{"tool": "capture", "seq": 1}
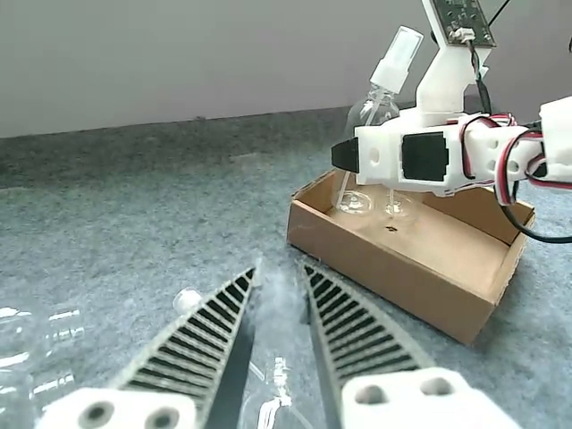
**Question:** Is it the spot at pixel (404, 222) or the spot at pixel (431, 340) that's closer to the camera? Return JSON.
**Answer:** {"answer": "spot at pixel (431, 340)"}

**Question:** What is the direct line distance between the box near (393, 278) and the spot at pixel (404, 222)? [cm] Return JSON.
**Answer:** {"answer_cm": 10.6}

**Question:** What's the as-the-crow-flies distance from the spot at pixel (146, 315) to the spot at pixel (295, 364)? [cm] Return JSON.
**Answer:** {"answer_cm": 9.7}

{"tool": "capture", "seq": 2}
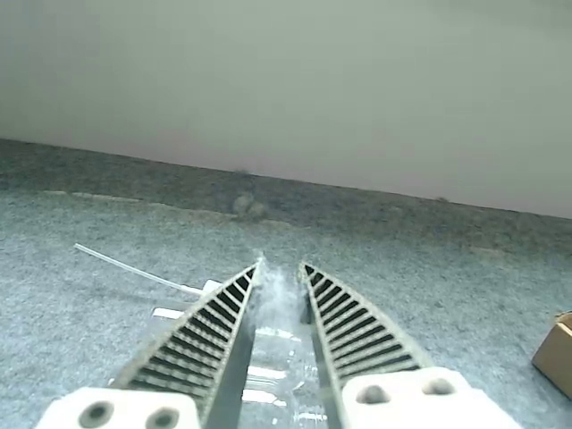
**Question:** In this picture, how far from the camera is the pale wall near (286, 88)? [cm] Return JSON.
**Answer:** {"answer_cm": 42.5}

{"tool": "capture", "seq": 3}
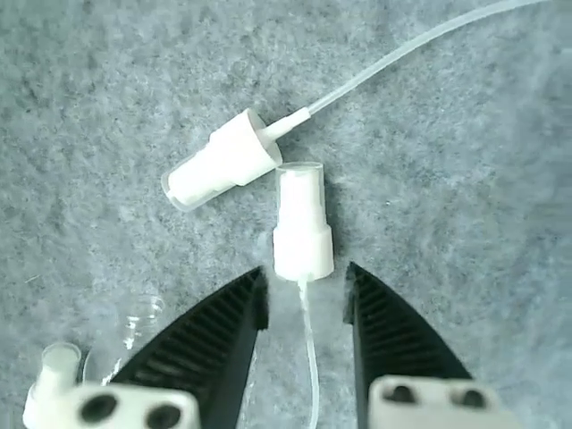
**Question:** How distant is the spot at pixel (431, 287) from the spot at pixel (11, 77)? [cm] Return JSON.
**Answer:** {"answer_cm": 18.9}

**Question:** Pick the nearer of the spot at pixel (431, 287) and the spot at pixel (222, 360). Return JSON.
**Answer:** {"answer": "spot at pixel (222, 360)"}

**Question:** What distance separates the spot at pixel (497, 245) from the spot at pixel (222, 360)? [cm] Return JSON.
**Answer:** {"answer_cm": 11.3}

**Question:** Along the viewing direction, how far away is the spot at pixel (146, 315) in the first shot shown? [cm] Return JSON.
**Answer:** {"answer_cm": 25.2}

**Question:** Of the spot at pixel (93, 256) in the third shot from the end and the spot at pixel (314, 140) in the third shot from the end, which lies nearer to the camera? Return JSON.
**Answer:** {"answer": "spot at pixel (93, 256) in the third shot from the end"}

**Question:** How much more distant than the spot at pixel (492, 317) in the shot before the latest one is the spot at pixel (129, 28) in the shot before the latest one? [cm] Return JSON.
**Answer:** {"answer_cm": 7.1}

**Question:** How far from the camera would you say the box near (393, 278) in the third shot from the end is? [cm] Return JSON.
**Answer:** {"answer_cm": 27.4}

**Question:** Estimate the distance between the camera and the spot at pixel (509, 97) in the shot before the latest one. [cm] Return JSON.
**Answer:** {"answer_cm": 42.5}

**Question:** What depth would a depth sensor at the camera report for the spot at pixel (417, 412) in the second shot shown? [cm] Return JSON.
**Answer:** {"answer_cm": 7.1}

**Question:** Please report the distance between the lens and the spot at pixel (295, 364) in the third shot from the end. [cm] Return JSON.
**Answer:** {"answer_cm": 24.0}

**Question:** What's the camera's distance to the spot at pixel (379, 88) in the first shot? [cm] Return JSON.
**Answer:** {"answer_cm": 29.7}

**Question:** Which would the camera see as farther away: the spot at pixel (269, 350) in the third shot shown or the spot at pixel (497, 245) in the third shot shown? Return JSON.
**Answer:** {"answer": "spot at pixel (269, 350) in the third shot shown"}

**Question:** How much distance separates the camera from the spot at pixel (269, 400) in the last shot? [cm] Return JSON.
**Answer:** {"answer_cm": 19.5}

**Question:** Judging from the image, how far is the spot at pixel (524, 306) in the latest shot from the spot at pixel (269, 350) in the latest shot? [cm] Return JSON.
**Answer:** {"answer_cm": 10.7}

